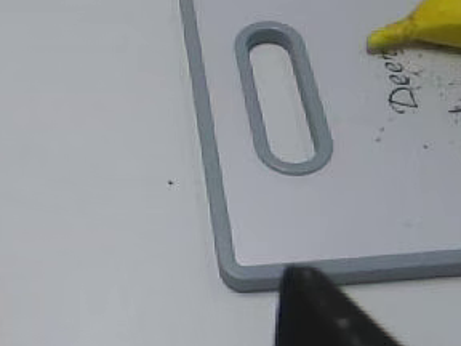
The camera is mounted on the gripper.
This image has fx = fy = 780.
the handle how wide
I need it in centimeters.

4.0cm.

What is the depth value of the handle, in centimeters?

47.0cm.

